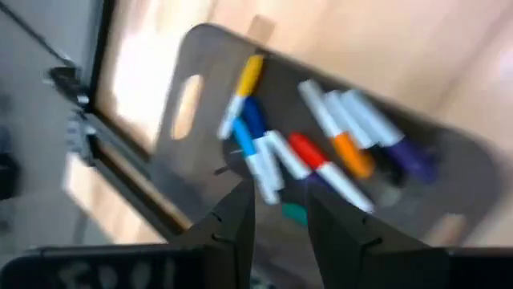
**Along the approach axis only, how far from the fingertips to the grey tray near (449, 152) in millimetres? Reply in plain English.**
The grey tray near (449, 152) is 76 mm ahead.

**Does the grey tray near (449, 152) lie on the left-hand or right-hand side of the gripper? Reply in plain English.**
Easy: right.

